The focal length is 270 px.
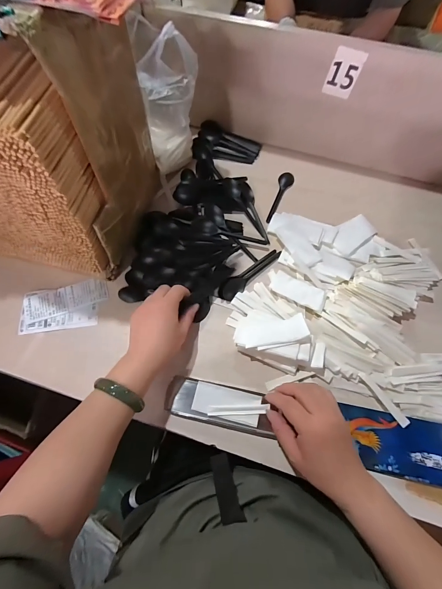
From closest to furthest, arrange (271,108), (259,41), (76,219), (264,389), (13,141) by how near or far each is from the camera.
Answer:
(13,141) < (76,219) < (264,389) < (259,41) < (271,108)

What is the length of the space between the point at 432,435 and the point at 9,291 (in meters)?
0.719

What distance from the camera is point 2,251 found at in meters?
0.470

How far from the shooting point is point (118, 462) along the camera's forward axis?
0.921 meters

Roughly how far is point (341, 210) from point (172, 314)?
39.4 centimetres

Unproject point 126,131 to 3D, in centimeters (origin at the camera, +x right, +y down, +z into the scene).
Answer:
(-13.8, -23.8, 40.1)

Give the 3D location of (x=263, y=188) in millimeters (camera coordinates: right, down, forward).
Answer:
(89, -221, 574)

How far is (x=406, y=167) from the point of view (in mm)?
561

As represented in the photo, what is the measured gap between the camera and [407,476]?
14.53 inches

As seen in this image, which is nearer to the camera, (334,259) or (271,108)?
(334,259)

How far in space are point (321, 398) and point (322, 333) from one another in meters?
0.129

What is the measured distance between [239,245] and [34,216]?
1.052ft

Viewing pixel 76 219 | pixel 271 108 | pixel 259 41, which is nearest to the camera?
pixel 76 219

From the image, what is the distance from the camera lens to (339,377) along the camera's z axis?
421mm

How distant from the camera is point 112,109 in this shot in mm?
356

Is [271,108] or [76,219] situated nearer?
[76,219]

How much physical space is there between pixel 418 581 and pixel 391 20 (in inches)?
43.23

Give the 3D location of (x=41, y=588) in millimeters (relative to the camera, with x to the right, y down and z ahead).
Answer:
(-145, 239, 222)

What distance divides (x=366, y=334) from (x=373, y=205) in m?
0.286

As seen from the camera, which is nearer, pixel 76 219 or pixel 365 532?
pixel 365 532

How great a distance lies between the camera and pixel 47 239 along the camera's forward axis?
0.401 metres

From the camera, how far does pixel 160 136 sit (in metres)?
0.503

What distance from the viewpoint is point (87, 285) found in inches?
19.08
